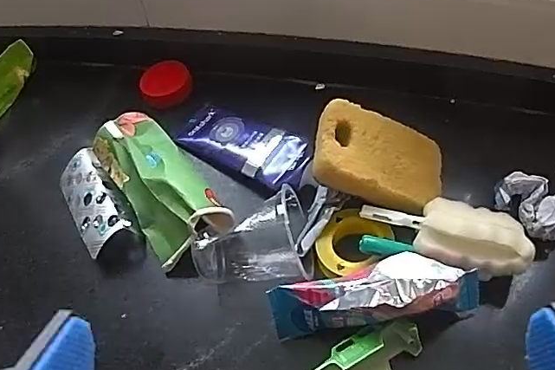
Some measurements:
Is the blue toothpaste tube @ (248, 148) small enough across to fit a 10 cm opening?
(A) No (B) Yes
B
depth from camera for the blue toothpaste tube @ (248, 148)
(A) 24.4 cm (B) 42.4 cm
B
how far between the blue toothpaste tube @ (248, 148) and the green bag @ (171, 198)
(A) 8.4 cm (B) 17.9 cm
A
